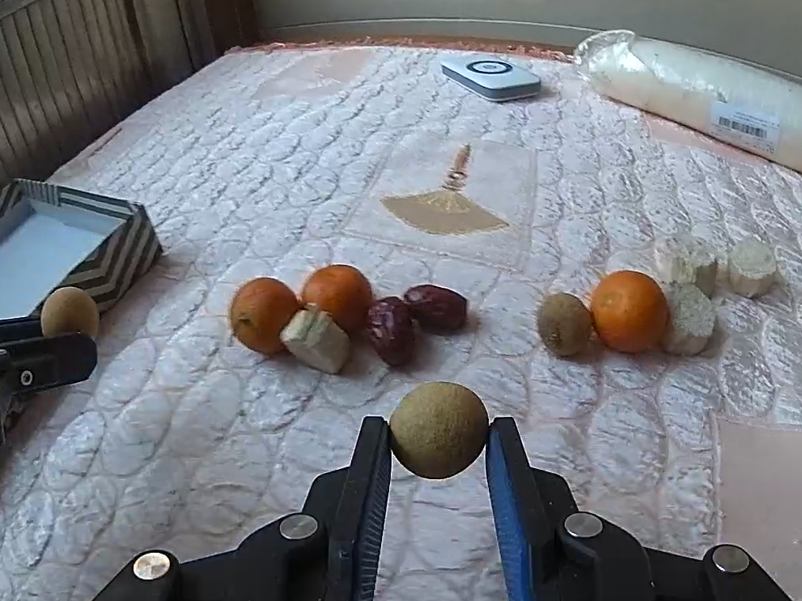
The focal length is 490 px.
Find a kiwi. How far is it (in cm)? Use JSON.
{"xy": [563, 321], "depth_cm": 19.3}
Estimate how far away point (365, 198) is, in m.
0.293
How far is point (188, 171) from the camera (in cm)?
33.9
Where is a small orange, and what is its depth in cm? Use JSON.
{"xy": [629, 303], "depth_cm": 18.5}
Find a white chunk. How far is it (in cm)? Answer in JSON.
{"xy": [312, 335], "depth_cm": 18.6}
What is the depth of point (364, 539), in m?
0.076
